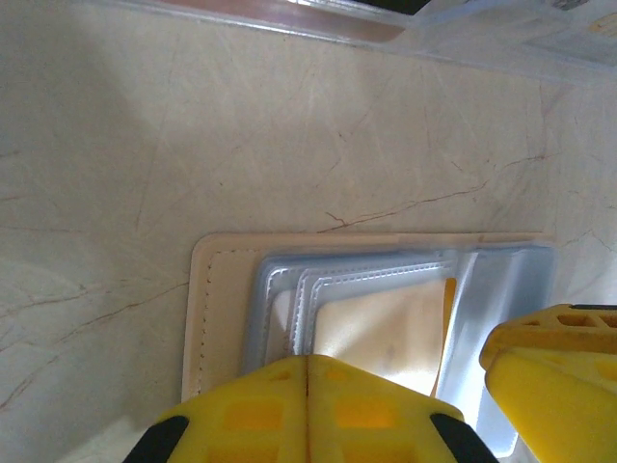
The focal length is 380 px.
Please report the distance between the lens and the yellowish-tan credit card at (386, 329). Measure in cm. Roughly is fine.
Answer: 11
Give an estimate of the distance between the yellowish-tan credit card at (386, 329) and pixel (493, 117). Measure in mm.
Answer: 75
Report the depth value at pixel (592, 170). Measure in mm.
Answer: 172
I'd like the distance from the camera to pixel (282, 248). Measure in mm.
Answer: 91
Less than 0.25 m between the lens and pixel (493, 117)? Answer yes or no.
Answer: yes
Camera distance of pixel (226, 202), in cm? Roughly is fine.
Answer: 8
